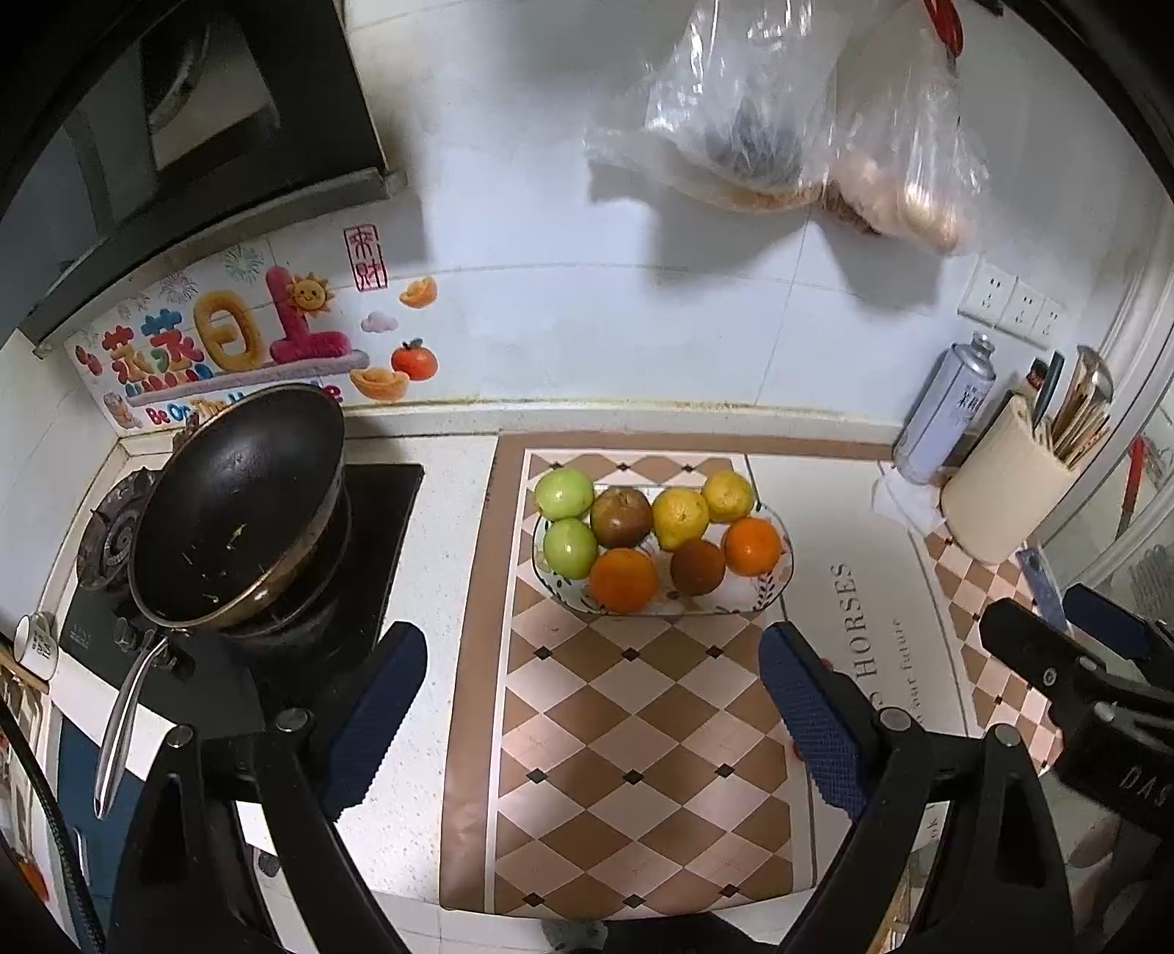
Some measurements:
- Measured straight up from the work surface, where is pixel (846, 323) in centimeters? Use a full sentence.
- Pixel (846, 323) is 19.3 cm above the work surface.
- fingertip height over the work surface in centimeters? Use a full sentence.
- To bring its tips level with the work surface, the hand must descend 29.5 cm.
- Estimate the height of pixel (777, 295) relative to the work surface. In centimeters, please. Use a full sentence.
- Relative to the work surface, the height of pixel (777, 295) is 21.5 cm.
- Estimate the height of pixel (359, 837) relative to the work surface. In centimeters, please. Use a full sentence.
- Relative to the work surface, the height of pixel (359, 837) is 0.0 cm.
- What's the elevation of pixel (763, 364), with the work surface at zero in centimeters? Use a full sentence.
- Measured up from the work surface, pixel (763, 364) is at 11.4 cm.
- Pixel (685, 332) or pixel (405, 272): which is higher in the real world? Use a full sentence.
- The one that's higher is pixel (405, 272).
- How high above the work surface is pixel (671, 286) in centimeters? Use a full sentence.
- Measured up from the work surface, pixel (671, 286) is at 21.2 cm.
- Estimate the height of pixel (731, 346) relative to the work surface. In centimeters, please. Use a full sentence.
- Measured up from the work surface, pixel (731, 346) is at 13.8 cm.
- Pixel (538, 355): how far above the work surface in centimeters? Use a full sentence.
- Measured up from the work surface, pixel (538, 355) is at 11.5 cm.
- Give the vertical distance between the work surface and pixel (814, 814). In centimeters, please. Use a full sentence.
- Relative to the work surface, the height of pixel (814, 814) is 0.0 cm.
